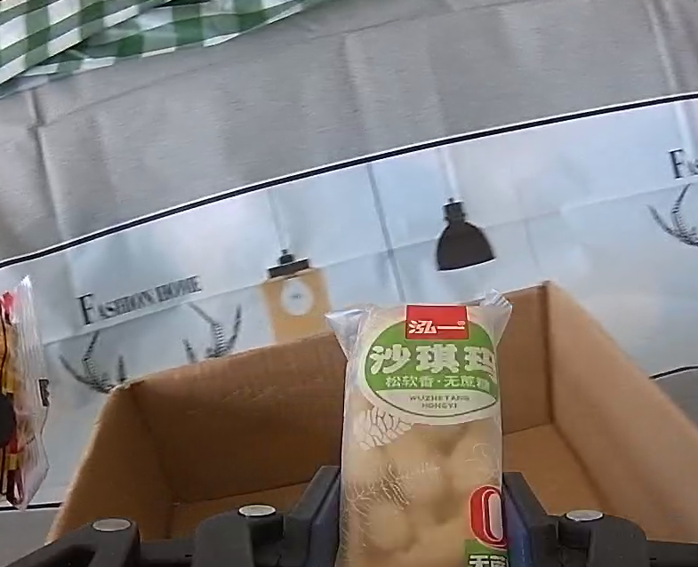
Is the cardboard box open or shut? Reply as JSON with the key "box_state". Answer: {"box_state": "open"}
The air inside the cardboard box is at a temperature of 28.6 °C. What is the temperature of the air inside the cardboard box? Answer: The air inside the cardboard box is at 28.6 °C.
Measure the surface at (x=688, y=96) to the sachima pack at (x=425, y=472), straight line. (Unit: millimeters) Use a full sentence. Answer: A string stretched from the surface at (x=688, y=96) to the sachima pack at (x=425, y=472) would measure 633 millimetres.
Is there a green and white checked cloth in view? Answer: Yes, at the top left
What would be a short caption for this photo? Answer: Gripper holding a snack pack by a cardboard box
